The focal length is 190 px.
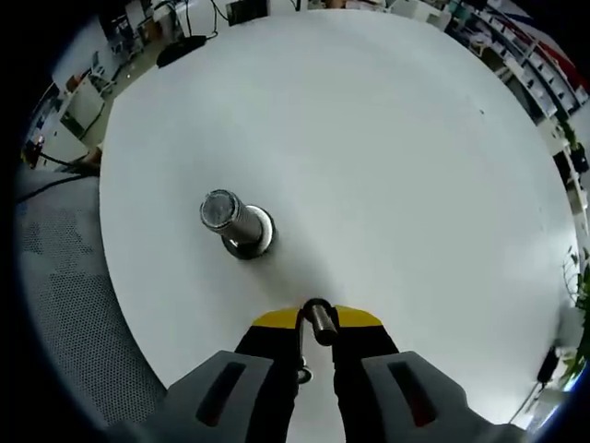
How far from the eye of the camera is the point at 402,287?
0.133 meters

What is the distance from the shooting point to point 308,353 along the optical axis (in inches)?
4.64

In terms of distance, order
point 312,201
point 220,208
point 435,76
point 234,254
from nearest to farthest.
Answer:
point 220,208
point 234,254
point 312,201
point 435,76

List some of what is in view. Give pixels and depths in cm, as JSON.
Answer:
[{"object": "small grey metal washer", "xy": [305, 376], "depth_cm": 11.3}, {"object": "stud", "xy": [230, 221], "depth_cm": 7.4}]

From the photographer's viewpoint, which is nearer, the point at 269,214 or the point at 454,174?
the point at 269,214

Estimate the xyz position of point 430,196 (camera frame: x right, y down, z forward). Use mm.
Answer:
(109, -23, 153)

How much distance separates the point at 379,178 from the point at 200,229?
0.494 ft

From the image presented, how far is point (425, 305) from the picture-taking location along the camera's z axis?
0.129 metres

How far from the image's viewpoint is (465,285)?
0.440ft

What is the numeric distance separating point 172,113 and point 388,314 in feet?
1.005

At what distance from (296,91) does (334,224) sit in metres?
0.148

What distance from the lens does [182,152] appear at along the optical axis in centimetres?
15.2

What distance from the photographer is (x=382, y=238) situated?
0.463 feet

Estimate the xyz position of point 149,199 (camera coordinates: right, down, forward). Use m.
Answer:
(-0.153, -0.020, 0.139)

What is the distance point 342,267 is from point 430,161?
0.138 meters

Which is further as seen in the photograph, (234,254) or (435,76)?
(435,76)

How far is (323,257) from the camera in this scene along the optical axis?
0.136m

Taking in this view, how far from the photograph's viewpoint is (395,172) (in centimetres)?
15.6
